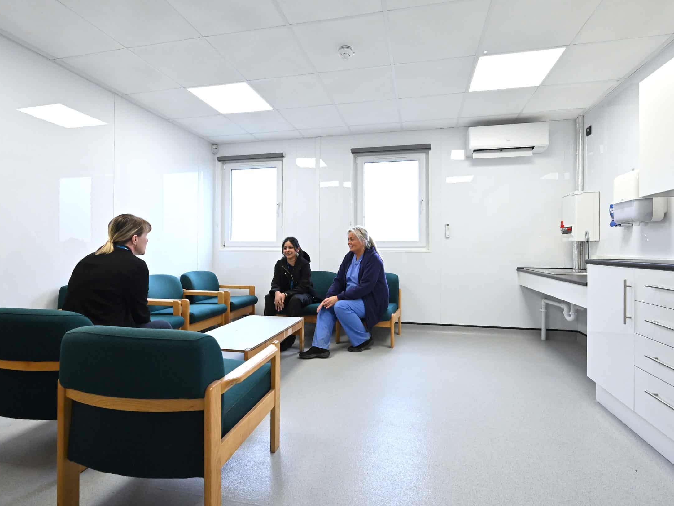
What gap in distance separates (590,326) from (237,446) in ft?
7.74

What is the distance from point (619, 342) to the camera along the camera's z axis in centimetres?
195

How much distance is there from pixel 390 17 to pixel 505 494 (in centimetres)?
282

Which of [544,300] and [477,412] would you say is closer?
[477,412]

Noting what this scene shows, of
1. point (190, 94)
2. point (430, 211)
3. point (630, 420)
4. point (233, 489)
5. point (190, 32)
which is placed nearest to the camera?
point (233, 489)

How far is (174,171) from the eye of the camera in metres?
4.40

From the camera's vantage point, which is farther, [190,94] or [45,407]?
[190,94]

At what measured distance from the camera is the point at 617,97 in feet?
10.7

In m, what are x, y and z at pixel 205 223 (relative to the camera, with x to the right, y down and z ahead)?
(-1.92, -0.44, 5.02)

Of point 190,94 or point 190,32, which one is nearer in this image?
point 190,32

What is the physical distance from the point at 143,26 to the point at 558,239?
4.63m

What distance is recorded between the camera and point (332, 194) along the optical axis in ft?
15.6

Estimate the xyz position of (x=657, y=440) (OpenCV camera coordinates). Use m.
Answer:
(1.64, 0.96, 1.68)

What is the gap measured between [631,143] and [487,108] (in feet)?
4.54

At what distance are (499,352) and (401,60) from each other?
2928mm

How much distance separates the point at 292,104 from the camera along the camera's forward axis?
147 inches

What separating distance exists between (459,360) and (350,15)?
2992mm

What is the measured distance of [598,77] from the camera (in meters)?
3.04

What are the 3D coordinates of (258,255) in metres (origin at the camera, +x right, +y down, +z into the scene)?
(-1.15, 0.03, 5.04)

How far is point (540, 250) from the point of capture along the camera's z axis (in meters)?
4.11

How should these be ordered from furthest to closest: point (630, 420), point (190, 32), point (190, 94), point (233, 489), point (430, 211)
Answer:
point (430, 211), point (190, 94), point (190, 32), point (630, 420), point (233, 489)

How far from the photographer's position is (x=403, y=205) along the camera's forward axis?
4616 millimetres

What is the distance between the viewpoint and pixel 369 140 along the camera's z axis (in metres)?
4.64
